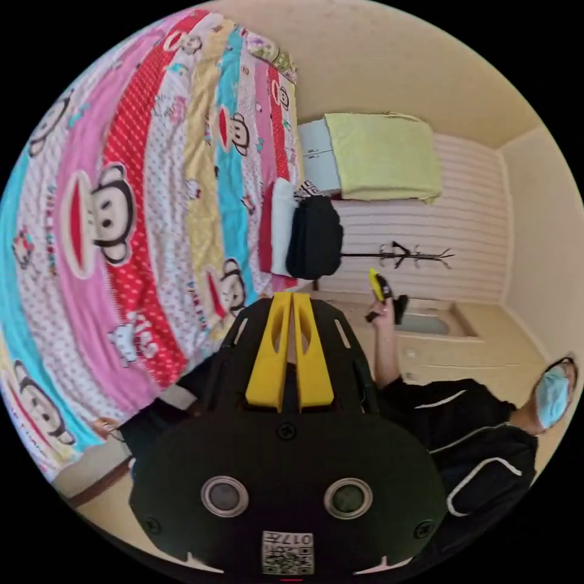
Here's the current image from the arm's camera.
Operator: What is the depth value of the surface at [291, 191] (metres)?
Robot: 0.564 metres
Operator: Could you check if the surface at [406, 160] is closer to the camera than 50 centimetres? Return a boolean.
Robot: false
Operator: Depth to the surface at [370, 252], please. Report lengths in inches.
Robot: 78.4 inches
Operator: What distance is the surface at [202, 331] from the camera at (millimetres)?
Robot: 389 millimetres
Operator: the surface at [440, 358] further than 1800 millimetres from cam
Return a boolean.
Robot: false
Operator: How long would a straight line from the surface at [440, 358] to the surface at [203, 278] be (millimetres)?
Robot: 1570 millimetres
